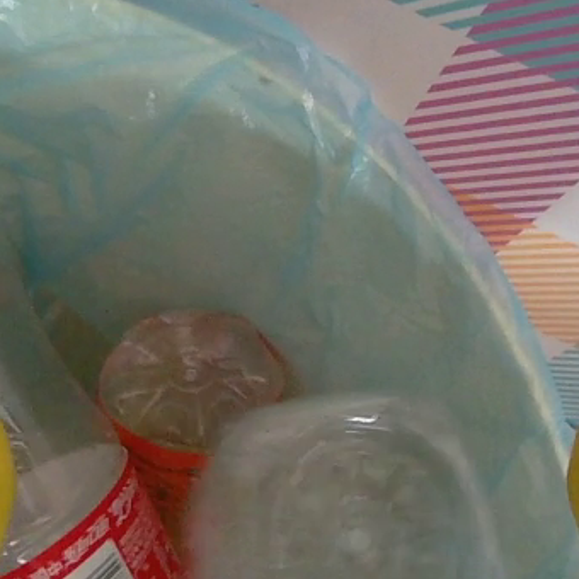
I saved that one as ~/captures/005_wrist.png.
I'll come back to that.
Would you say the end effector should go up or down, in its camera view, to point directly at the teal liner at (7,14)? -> up
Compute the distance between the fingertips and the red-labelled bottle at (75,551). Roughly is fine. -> 11 centimeters
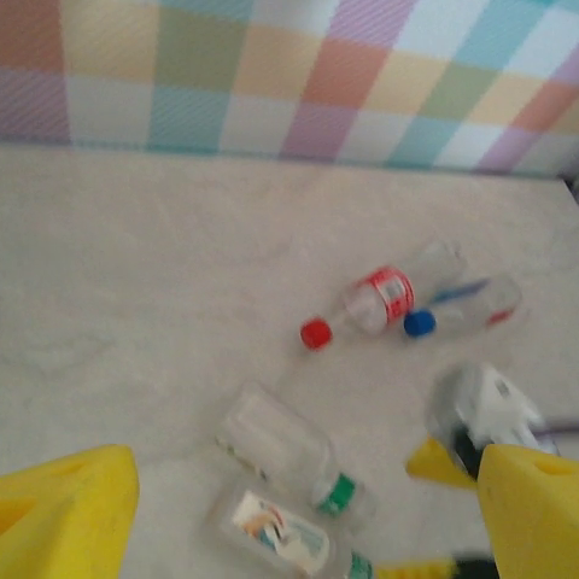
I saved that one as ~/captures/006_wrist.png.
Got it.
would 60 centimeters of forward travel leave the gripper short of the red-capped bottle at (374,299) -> no
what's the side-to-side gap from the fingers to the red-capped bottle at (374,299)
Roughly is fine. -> 7 centimeters to the right
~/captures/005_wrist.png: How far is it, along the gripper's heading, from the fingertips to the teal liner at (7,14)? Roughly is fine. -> 11 centimeters
